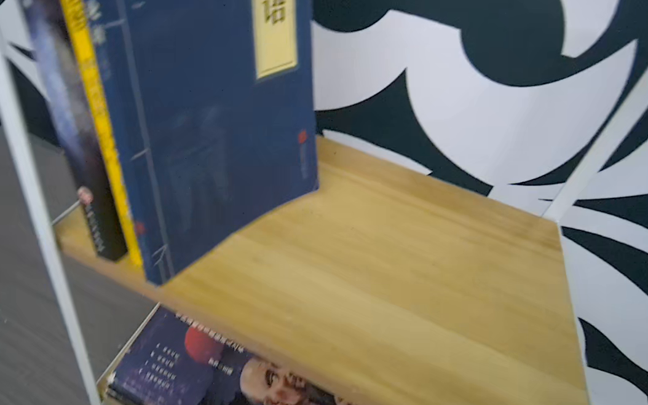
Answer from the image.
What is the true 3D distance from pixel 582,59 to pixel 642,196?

Approximately 126 mm.

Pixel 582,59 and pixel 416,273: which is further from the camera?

The more distant is pixel 582,59.

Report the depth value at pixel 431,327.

Maybe 234 mm.

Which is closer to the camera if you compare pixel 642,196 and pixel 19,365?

It looks like pixel 19,365 is nearer.

